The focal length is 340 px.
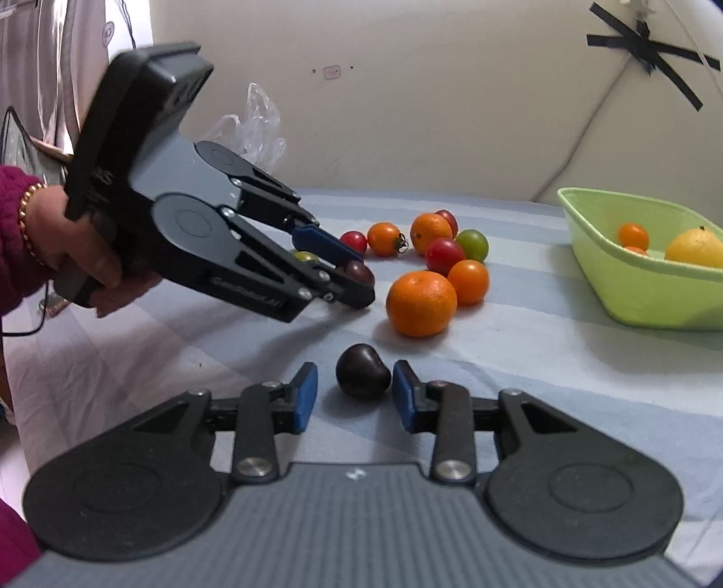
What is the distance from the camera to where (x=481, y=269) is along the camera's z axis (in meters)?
0.200

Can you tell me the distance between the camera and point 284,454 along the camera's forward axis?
0.135 metres

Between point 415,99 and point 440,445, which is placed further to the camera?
point 415,99

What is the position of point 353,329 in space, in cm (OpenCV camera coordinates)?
(-0.1, 2.1, 20.6)

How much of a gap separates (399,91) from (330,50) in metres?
0.144

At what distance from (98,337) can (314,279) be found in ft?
0.752

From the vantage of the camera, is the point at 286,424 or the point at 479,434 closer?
the point at 286,424

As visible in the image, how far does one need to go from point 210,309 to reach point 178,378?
7.6 centimetres

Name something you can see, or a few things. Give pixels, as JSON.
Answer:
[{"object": "clear plastic bag", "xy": [253, 127]}]

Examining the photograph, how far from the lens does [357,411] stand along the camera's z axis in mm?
149

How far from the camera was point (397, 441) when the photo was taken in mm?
135

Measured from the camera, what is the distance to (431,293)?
174 mm

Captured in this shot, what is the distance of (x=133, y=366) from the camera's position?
0.200 meters

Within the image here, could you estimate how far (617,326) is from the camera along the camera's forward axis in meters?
0.166

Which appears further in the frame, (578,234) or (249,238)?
(578,234)

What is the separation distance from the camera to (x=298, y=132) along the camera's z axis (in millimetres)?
573

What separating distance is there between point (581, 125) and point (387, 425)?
0.452m

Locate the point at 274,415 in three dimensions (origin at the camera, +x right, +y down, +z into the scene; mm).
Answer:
(-23, 35, 93)
